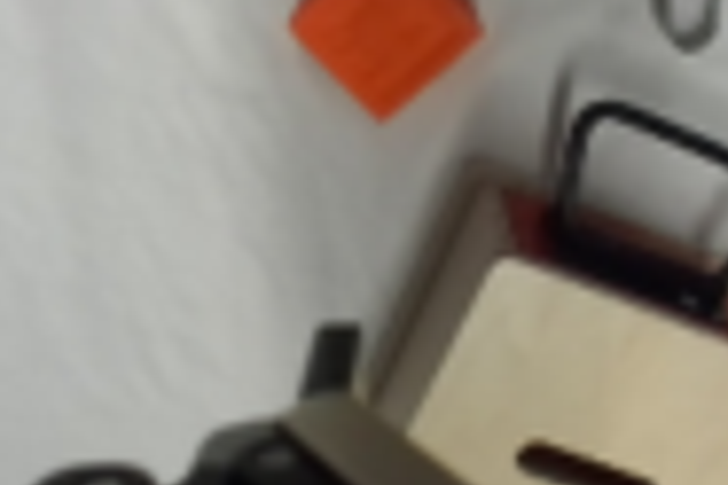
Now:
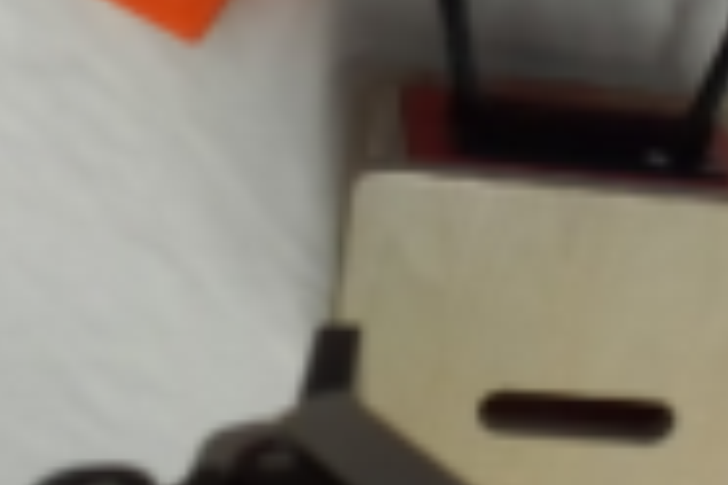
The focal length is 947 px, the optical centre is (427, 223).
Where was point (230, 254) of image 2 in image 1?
[319, 279]
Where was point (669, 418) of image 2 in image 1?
out of view
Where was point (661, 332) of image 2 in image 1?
[668, 429]
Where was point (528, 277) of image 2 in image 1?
[589, 364]
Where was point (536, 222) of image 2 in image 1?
[608, 326]
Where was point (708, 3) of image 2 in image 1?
out of view
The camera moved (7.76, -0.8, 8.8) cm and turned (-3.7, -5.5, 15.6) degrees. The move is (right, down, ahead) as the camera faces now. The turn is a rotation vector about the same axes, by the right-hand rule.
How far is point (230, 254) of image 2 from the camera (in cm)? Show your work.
In image 1: (319, 279)
Lens distortion: small
With the camera's turn undone = (319, 279) rotated by (3.7, 5.5, -15.6) degrees = (420, 233)
Parallax in x = 420 − 230 = 190 px
Pixels from centre = 420 − 427 = -7 px
Depth = (focal length × move right − pixels from centre × move ahead) / parallax = (947 × 7.76 − (-7) × 8.8) / 190 = (7348.72 − (-61.6)) / 190 = 7410.32 / 190 = 39.0 cm
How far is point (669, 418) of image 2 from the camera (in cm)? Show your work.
In image 1: out of view, so can't triangulate
Estimated depth ≈ 30.1 cm
